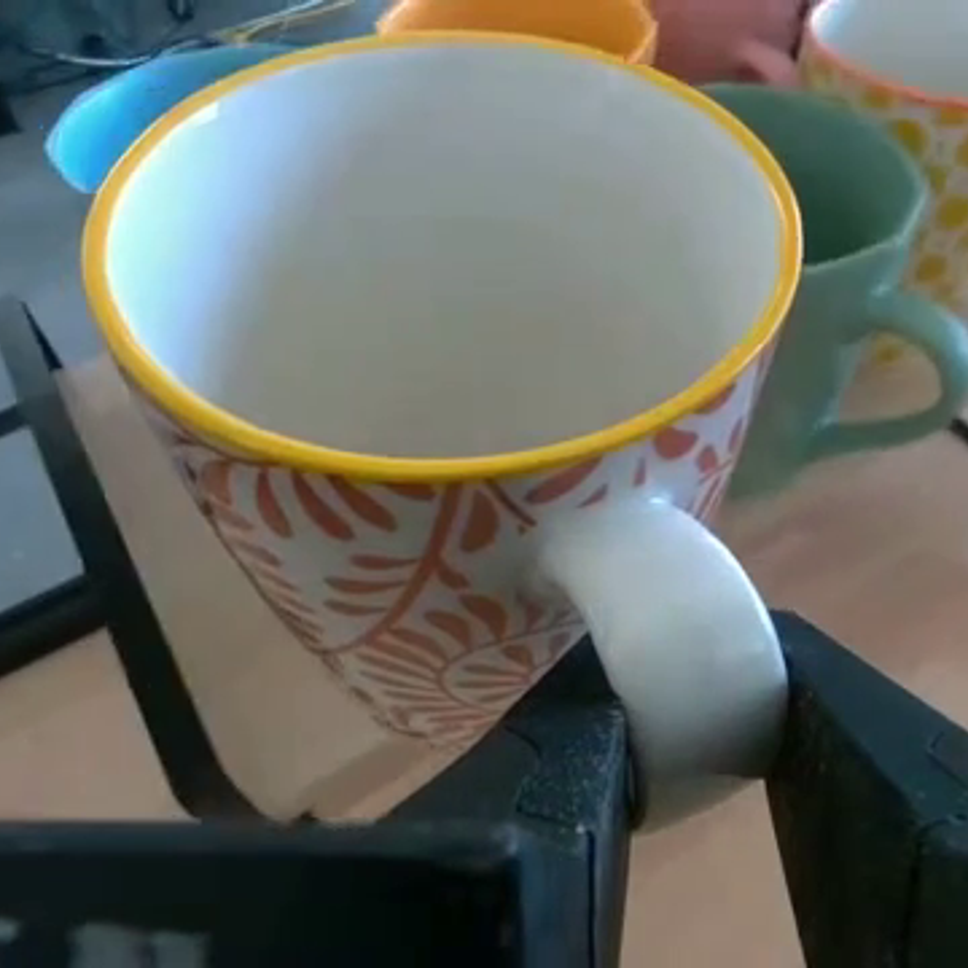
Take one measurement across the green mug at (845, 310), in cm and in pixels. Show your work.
Actual size ≈ 9.7 cm
Edges: (832, 106), (855, 449)
Size in the image = √((855 − 832)² + (449 − 106)²) = 344 px
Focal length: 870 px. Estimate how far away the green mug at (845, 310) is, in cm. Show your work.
Depth = focal length × actual size ÷ size in the image = 870 × 9.7 ÷ 344 = 24.5 cm
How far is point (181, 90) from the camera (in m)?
0.271
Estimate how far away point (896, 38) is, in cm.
26.9
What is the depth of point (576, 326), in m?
0.143
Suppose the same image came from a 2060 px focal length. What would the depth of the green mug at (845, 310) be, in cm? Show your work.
Depth = focal length × actual size ÷ size in the image = 2060 × 9.7 ÷ 344 = 58.1 cm
